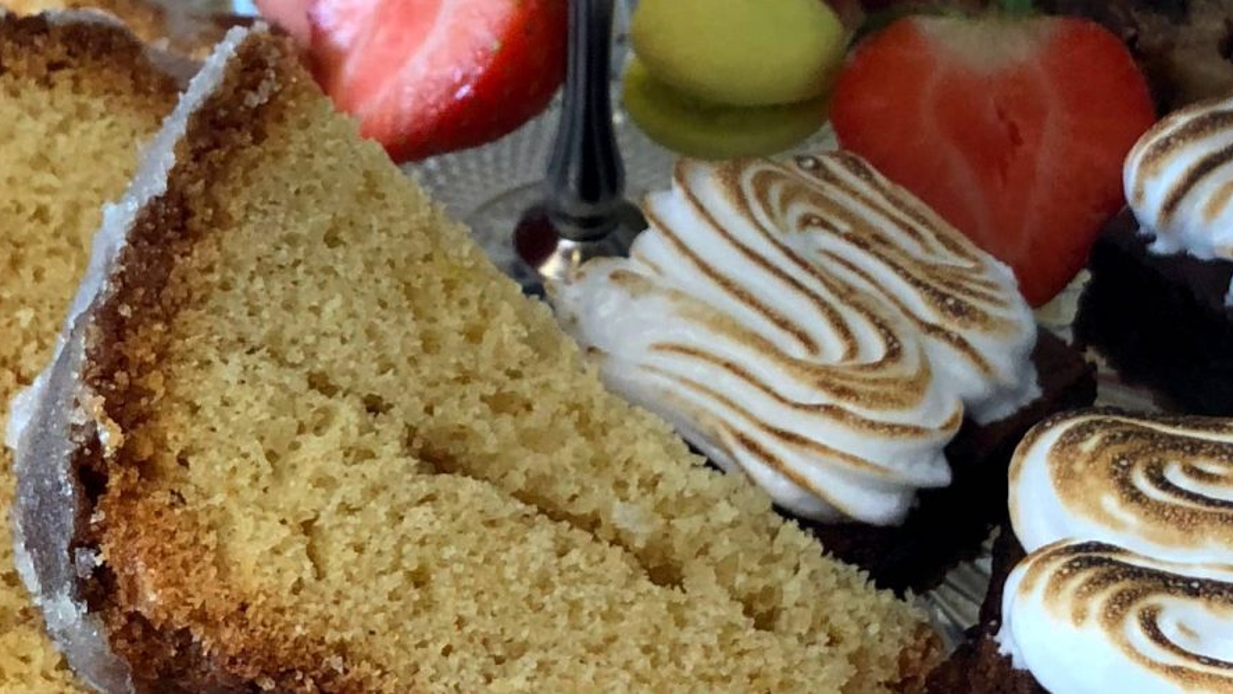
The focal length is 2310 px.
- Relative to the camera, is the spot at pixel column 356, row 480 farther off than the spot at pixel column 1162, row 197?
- no
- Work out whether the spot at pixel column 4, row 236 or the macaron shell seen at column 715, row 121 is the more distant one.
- The macaron shell seen at column 715, row 121, I'd say.
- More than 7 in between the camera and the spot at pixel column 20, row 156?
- yes
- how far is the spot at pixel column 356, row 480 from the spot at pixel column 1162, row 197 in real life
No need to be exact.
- ~4 in
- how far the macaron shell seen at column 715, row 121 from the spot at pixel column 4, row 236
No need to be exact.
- My estimate is 4 in.
